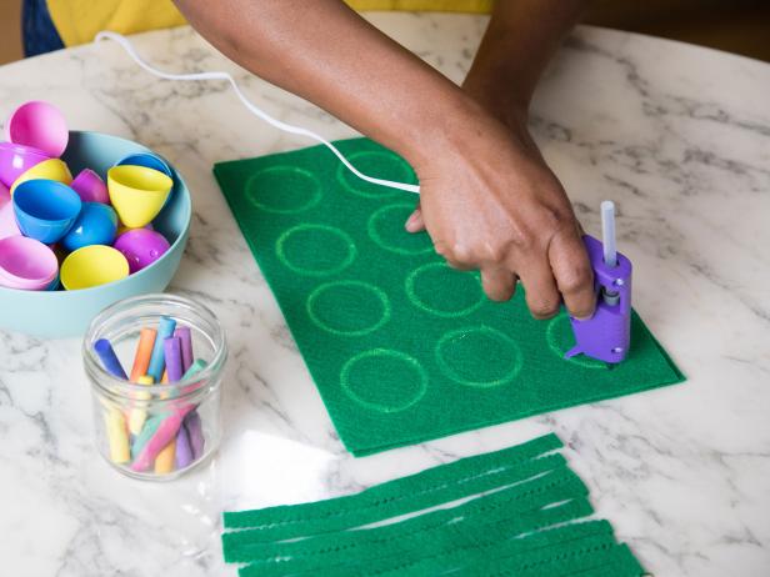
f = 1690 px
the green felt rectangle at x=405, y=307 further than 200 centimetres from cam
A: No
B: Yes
A
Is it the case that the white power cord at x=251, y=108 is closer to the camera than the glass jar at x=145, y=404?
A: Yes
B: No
B
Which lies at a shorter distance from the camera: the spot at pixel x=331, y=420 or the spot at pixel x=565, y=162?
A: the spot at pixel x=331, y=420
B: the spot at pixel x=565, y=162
A
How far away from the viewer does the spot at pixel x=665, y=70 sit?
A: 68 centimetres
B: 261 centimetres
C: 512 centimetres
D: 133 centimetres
D
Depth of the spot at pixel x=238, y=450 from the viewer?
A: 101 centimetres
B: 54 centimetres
A
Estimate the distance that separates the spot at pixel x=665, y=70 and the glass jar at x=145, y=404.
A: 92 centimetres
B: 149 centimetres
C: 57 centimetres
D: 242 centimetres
C
